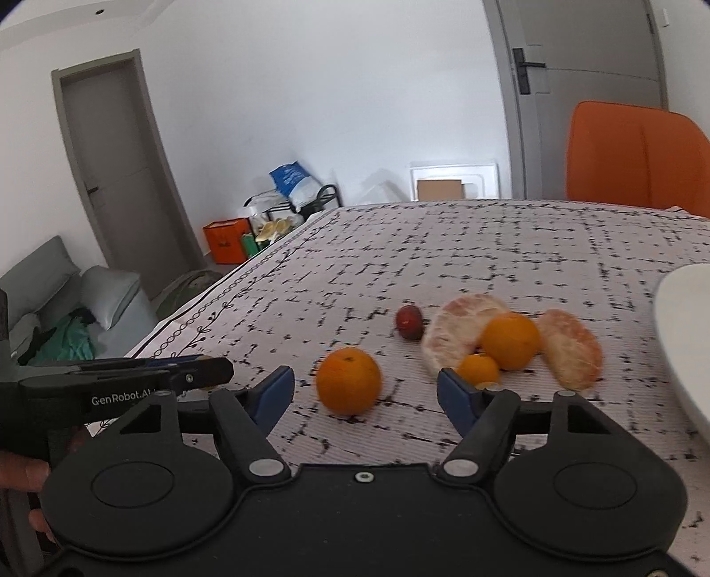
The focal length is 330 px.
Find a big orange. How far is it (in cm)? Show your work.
Pixel: (349, 380)
Endpoints: (324, 358), (373, 406)
Span in the image = √((373 - 324)² + (406 - 358)²) = 69 px
Real span ≈ 4.1 cm
Distance from the camera = focal length × real span / span in the image = 330 × 4.1 / 69 = 19.6 cm
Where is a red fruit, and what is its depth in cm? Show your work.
Pixel: (409, 321)
Endpoints: (409, 304), (409, 341)
Span in the image = 341 - 304 = 37 px
Real span ≈ 2.7 cm
Distance from the camera = focal length × real span / span in the image = 330 × 2.7 / 37 = 24.1 cm
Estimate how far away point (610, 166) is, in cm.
50.7
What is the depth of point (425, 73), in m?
1.372
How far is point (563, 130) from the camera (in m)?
1.225
